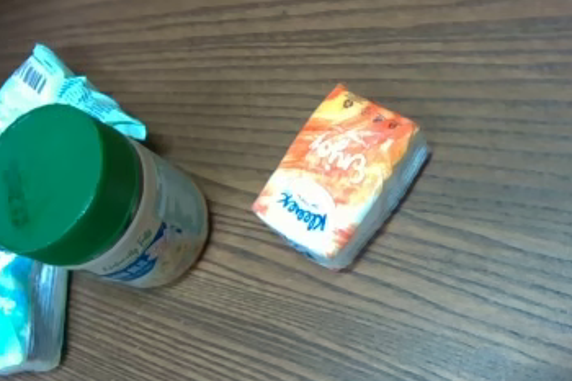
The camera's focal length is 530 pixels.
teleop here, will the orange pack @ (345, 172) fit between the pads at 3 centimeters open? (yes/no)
no

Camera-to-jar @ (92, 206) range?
20.8 centimeters

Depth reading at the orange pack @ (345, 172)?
23.8 centimeters

